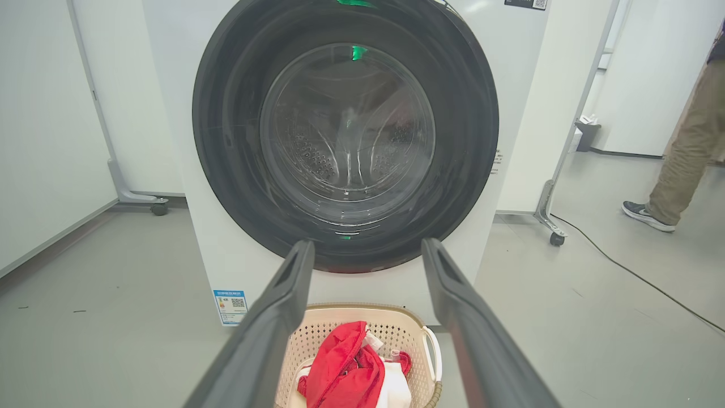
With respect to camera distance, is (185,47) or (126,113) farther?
(126,113)

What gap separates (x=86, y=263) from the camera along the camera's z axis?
0.674 m

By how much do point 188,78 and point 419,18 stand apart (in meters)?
0.291

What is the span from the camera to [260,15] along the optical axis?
0.304 metres

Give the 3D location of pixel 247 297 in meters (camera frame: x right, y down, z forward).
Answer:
(-0.214, 0.191, 0.512)

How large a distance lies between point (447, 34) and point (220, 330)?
2.216 ft

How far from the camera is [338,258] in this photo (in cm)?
44.1

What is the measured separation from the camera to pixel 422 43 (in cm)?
33.6

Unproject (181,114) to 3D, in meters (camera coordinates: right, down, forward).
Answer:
(-0.237, -0.106, 0.357)

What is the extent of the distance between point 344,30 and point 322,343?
46.9cm

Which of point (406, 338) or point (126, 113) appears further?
point (126, 113)

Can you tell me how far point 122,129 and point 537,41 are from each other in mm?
1002

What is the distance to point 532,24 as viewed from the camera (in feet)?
1.138

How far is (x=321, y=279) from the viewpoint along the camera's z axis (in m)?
0.478

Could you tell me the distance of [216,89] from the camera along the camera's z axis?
330mm

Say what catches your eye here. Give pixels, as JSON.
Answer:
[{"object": "glass", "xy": [347, 130]}]

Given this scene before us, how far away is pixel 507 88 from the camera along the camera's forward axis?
14.52 inches

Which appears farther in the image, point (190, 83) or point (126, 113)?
point (126, 113)
